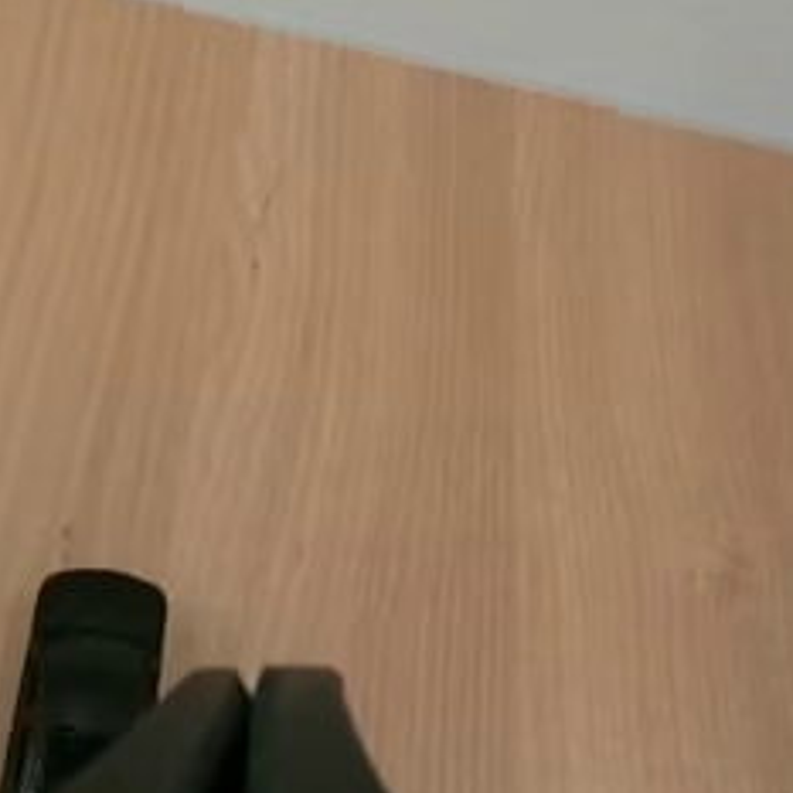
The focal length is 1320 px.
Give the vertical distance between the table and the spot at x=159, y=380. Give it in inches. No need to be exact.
0 in
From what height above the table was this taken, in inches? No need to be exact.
11 in
